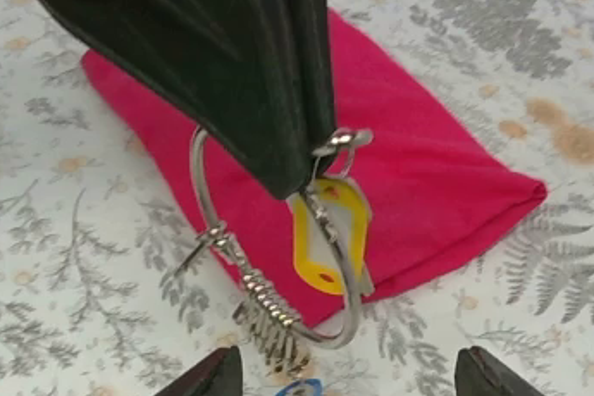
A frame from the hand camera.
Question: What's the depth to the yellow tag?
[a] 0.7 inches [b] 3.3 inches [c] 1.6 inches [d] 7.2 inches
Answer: d

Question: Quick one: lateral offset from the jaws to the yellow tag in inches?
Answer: left 0.1 inches

